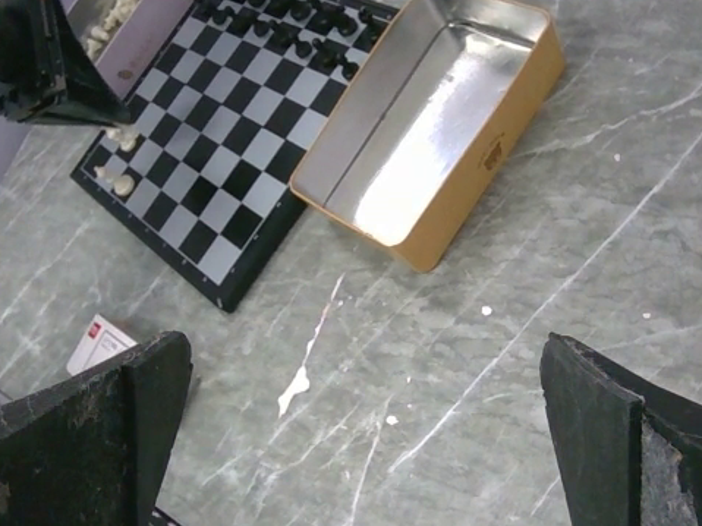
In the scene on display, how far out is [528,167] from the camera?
17.01 inches

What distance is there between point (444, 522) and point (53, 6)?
0.469 meters

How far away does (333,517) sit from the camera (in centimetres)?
41.3

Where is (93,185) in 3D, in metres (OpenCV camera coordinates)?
(-0.253, -0.076, 0.640)

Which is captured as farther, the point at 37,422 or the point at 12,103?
the point at 12,103

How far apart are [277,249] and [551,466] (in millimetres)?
268

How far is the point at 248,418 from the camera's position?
0.473 m

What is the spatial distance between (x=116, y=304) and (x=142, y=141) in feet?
0.522

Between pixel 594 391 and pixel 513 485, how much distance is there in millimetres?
283

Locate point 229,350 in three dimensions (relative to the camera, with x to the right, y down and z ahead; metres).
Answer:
(-0.094, 0.069, 0.503)

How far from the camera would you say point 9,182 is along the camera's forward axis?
751 mm

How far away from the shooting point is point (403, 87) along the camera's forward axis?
499 mm

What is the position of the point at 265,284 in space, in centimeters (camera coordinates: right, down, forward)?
(-6.7, 1.7, 50.9)

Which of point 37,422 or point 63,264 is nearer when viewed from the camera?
point 37,422

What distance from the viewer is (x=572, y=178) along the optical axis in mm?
413

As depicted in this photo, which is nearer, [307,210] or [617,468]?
[617,468]

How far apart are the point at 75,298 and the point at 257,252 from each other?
0.224m

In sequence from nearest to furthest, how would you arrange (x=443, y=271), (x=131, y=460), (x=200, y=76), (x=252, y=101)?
(x=131, y=460) < (x=443, y=271) < (x=252, y=101) < (x=200, y=76)

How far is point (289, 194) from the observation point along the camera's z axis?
0.508 metres

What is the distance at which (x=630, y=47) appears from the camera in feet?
1.396

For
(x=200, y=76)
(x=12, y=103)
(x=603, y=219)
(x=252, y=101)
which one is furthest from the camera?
(x=200, y=76)

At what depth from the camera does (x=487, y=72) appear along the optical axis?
472 millimetres

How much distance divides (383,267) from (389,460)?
135mm
